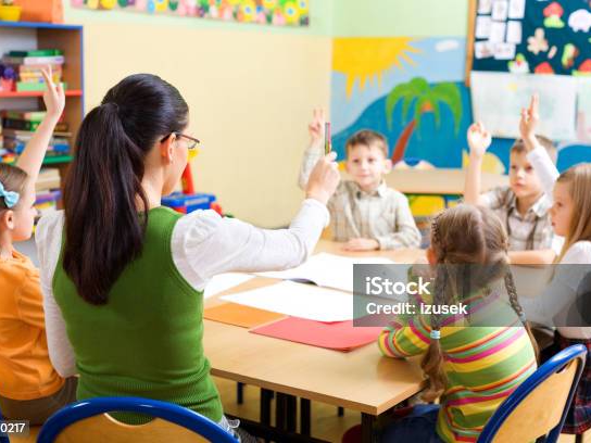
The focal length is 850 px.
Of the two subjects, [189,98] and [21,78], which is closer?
[21,78]

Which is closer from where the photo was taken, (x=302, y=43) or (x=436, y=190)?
(x=436, y=190)

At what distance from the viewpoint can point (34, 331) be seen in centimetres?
206

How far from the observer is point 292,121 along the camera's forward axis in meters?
5.96

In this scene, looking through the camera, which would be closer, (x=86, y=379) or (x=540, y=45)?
(x=86, y=379)

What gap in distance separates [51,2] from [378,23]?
260cm

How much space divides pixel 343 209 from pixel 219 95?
2077 mm

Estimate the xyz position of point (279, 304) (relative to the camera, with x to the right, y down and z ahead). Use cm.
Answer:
(-4, 23, 231)

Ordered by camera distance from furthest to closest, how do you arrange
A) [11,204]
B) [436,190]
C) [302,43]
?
[302,43]
[436,190]
[11,204]

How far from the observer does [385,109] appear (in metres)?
5.94

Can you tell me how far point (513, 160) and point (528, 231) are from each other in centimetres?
28

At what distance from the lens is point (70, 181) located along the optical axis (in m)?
1.53

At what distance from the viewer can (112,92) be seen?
157 centimetres

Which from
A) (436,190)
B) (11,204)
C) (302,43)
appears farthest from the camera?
(302,43)

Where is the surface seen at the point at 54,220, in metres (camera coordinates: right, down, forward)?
(-0.46, 0.00, 1.62)

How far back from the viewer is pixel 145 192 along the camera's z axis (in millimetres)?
1522

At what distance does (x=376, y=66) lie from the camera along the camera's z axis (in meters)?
5.93

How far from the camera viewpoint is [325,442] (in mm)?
1955

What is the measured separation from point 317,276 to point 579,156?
321cm

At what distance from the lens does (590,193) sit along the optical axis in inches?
97.5

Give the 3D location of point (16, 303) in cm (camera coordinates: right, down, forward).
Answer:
(-66, 19, 201)

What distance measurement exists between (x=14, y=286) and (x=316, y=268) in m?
1.00

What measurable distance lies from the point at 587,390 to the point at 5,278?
5.04 feet
